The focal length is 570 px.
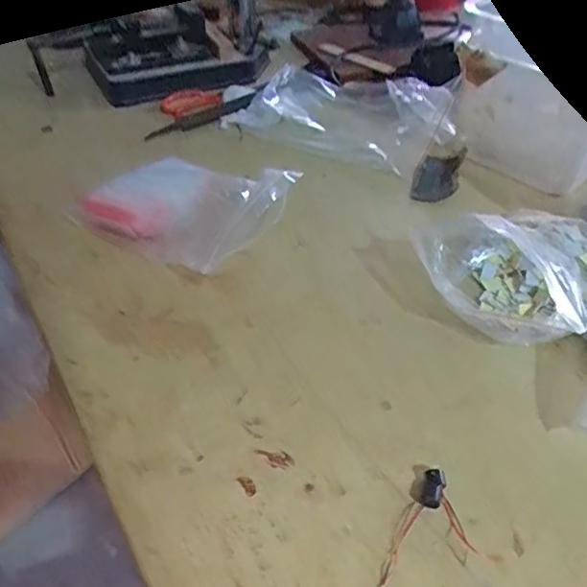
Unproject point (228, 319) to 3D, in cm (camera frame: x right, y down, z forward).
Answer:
(-5.1, 2.1, 45.2)

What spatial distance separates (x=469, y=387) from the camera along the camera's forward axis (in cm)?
40.9

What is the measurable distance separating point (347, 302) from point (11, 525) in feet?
3.065

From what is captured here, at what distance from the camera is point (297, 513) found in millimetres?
339

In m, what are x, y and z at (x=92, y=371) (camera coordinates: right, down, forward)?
(-0.144, 0.056, 0.411)

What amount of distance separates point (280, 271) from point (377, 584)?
26.1 centimetres

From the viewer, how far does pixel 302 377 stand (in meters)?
0.415

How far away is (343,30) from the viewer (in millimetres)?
975

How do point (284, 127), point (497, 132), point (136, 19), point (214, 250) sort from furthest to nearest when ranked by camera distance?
point (136, 19) > point (284, 127) > point (497, 132) > point (214, 250)

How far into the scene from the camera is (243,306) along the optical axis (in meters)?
0.462

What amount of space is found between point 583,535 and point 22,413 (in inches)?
27.36

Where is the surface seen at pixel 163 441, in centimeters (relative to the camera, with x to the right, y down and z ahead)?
(-8.3, 9.5, 36.7)

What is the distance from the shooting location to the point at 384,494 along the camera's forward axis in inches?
13.74

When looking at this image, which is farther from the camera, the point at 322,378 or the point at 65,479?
the point at 65,479

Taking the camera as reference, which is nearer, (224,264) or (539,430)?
(539,430)

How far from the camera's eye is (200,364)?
0.427 m

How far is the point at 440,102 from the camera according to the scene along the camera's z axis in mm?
711

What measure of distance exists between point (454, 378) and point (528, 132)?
1.049 feet

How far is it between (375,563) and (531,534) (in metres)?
0.095

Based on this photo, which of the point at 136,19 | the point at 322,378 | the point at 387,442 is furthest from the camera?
the point at 136,19

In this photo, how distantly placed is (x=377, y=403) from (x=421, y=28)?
28.33 inches

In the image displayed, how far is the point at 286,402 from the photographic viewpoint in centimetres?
40.2

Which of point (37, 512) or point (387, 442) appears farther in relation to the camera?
point (37, 512)
